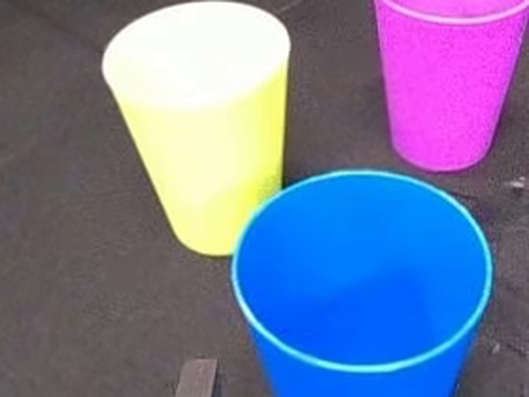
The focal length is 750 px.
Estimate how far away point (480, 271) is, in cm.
18.4
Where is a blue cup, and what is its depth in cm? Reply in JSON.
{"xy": [361, 320], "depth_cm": 23.7}
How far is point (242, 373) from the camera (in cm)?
25.3
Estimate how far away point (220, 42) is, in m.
0.28
